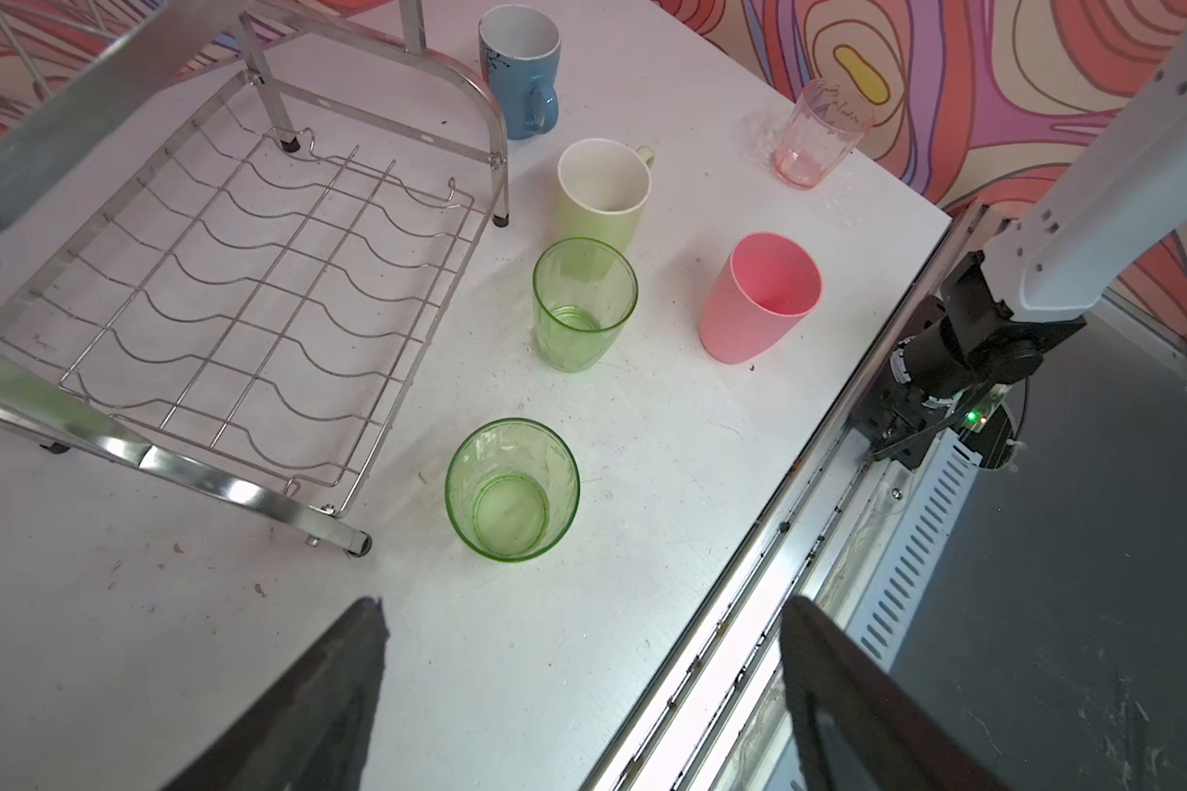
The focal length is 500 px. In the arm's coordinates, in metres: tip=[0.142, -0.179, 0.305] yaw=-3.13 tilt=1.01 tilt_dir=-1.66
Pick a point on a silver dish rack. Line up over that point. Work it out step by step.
Silver dish rack: pixel (247, 357)
Going straight down, the gripper lands at: (507, 653)
Error right in the image ≈ -0.227 m
Error up in the image ≈ 0.199 m
Image right, in the arm's axes = (cos(yaw), sin(yaw)) = (cos(-3.13), sin(-3.13)) = (-1.000, -0.012)
Image up, in the arm's axes = (-sin(yaw), cos(yaw)) = (0.012, -1.000)
Move = error right × image right + error up × image up = -0.227 × (-1.000, -0.012) + 0.199 × (0.012, -1.000) = (0.229, -0.196) m
Target = tip + move = (0.142, -0.179) + (0.229, -0.196) = (0.371, -0.375) m
Distance to move = √(0.229² + (-0.196)²) = 0.301 m
Lined up before moving (within 0.02 m)? 0.301 ≥ 0.02, so no
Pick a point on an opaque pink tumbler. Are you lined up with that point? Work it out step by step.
Opaque pink tumbler: pixel (774, 279)
Going straight down, the gripper lands at: (507, 653)
Error right in the image ≈ 0.219 m
Error up in the image ≈ 0.274 m
Image right, in the arm's axes = (cos(yaw), sin(yaw)) = (cos(-3.13), sin(-3.13)) = (-1.000, -0.012)
Image up, in the arm's axes = (-sin(yaw), cos(yaw)) = (0.012, -1.000)
Move = error right × image right + error up × image up = 0.219 × (-1.000, -0.012) + 0.274 × (0.012, -1.000) = (-0.216, -0.277) m
Target = tip + move = (0.142, -0.179) + (-0.216, -0.277) = (-0.074, -0.456) m
Distance to move = √((-0.216)² + (-0.277)²) = 0.351 m
Lined up (within 0.02 m)? 0.351 ≥ 0.02, so no
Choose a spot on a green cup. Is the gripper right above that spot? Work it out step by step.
Green cup: pixel (585, 279)
Going straight down, the gripper lands at: (507, 653)
Error right in the image ≈ 0.048 m
Error up in the image ≈ 0.268 m
Image right, in the arm's axes = (cos(yaw), sin(yaw)) = (cos(-3.13), sin(-3.13)) = (-1.000, -0.012)
Image up, in the arm's axes = (-sin(yaw), cos(yaw)) = (0.012, -1.000)
Move = error right × image right + error up × image up = 0.048 × (-1.000, -0.012) + 0.268 × (0.012, -1.000) = (-0.045, -0.269) m
Target = tip + move = (0.142, -0.179) + (-0.045, -0.269) = (0.097, -0.448) m
Distance to move = √((-0.045)² + (-0.269)²) = 0.273 m
Lined up (within 0.02 m)? 0.273 ≥ 0.02, so no
